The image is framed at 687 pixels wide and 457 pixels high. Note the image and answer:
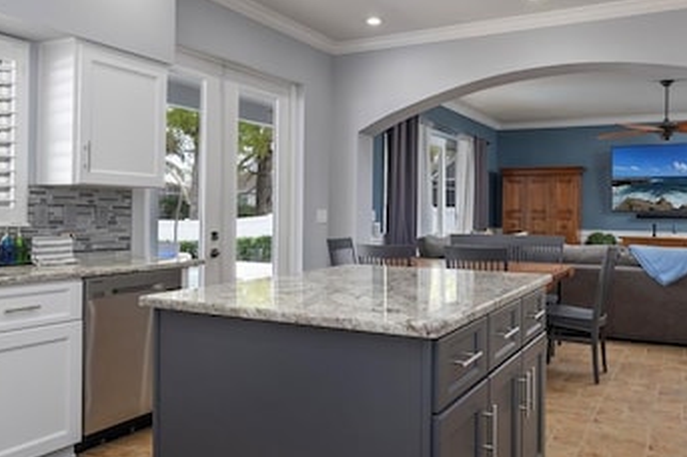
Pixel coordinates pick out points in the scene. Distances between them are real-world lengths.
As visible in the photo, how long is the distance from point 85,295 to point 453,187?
6.80m

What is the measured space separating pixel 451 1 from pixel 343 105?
1.54 meters

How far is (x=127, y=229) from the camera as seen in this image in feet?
12.8

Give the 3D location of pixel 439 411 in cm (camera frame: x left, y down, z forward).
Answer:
(-25, 47, 159)

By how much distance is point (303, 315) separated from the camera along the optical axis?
5.59 ft

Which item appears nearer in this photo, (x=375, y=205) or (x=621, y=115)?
(x=375, y=205)

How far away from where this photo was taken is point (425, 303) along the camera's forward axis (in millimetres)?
1854

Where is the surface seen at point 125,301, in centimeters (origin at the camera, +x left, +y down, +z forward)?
(108, 36, 316)

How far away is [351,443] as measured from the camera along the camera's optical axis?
1.67m

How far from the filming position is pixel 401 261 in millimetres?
4810

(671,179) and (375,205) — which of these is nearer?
(375,205)

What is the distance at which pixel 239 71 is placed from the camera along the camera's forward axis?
4799 millimetres

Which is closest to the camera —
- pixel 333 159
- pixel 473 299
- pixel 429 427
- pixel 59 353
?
pixel 429 427

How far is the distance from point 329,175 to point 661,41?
9.66ft

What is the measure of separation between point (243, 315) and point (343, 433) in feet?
1.43

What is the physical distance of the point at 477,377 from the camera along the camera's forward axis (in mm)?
1826

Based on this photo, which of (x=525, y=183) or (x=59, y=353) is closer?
(x=59, y=353)

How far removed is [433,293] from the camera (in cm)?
206

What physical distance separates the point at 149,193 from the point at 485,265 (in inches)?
91.0

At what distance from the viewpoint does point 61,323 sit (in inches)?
114

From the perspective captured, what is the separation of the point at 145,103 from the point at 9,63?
0.68 metres

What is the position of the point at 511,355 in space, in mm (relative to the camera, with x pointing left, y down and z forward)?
(-585, 439, 2118)

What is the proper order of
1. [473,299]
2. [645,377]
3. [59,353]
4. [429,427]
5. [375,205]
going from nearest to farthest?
[429,427] < [473,299] < [59,353] < [645,377] < [375,205]
